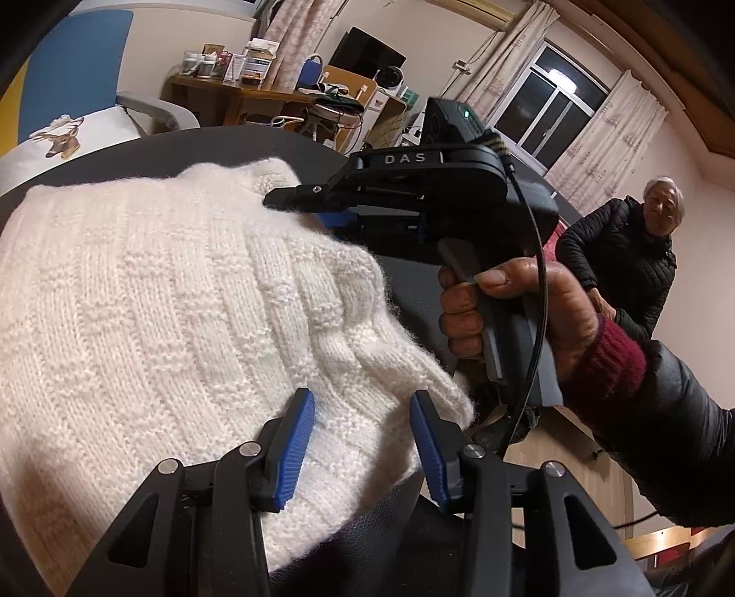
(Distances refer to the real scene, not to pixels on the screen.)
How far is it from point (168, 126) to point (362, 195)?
700 mm

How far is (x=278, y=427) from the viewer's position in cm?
9.2

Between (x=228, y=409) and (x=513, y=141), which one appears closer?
(x=228, y=409)

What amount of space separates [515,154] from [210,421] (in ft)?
10.37

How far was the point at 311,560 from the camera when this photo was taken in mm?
110

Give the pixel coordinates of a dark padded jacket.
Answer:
[630,257]

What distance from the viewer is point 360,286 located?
133 millimetres

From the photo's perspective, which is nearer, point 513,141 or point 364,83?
point 364,83

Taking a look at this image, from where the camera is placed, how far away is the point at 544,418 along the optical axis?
1.21 m

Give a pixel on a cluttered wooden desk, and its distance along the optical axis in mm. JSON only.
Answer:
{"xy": [257, 92], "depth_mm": 776}

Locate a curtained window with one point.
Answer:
(561, 101)

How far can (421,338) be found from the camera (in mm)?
261

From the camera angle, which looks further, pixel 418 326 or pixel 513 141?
pixel 513 141

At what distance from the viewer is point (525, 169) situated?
7.124 ft

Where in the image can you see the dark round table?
[69, 170]

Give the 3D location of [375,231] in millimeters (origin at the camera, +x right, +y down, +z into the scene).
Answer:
(11, -62, 188)

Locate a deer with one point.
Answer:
(65, 138)

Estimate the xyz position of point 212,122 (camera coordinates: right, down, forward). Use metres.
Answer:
(-0.695, -0.934, 0.958)

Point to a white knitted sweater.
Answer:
(138, 322)

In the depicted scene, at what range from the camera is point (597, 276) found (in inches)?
28.85

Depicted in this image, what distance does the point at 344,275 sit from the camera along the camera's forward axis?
0.13 metres

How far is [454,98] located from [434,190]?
302.2cm

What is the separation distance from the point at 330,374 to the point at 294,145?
20.60 inches
